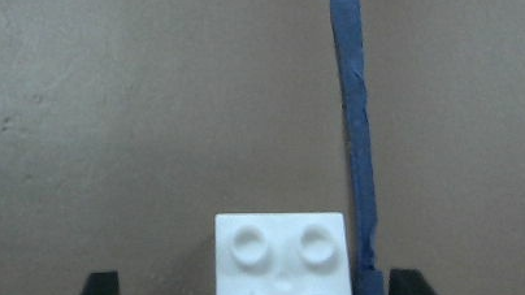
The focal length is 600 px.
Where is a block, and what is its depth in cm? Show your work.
Pixel: (285, 294)
Edge pixels: (217, 284), (349, 283)
Size in pixels = √((349 - 217)² + (284 - 283)²) = 132 px
Real size ≈ 3.1 cm
Depth = focal length · real size / size in pixels = 600 · 3.1 / 132 = 14.1 cm
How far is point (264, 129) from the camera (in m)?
0.181
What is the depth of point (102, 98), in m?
0.185
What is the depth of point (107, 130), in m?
0.180
